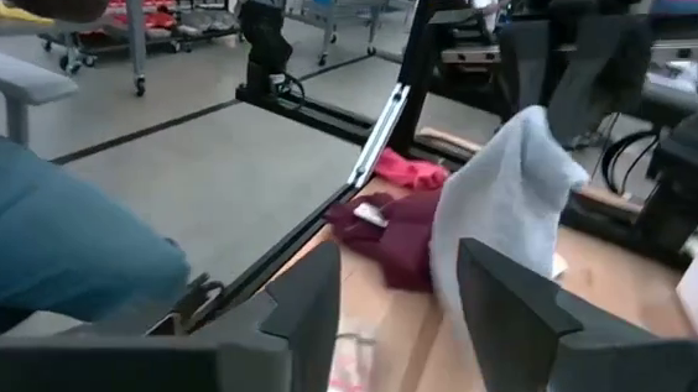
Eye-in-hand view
Compare the surface at (689, 314) with the surface at (494, 176): which one is closer to the camera?
The surface at (494, 176)

Which is closer to the camera if you compare the surface at (83, 209) and the surface at (305, 31)?
The surface at (83, 209)

Of the surface at (358, 88) and the surface at (530, 110), which is a longer way from the camera?
The surface at (358, 88)

Could you estimate how far the surface at (339, 172) is from the camera? Use centimetres.
222.5 cm

Can you measure the surface at (494, 176) to the surface at (530, 110)? Use centimetres.
3.6 cm

